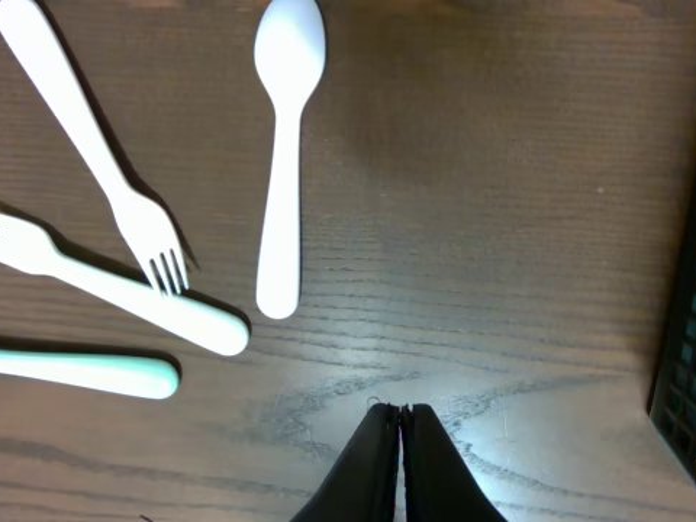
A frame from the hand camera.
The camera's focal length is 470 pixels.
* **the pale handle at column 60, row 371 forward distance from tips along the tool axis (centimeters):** 13
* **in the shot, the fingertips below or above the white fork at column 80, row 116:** below
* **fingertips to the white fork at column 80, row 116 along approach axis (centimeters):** 16
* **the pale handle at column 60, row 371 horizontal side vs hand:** left
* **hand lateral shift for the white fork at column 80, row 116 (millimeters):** left by 153
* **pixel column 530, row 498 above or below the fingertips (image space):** below
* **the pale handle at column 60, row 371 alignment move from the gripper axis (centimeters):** left by 18, then down by 9
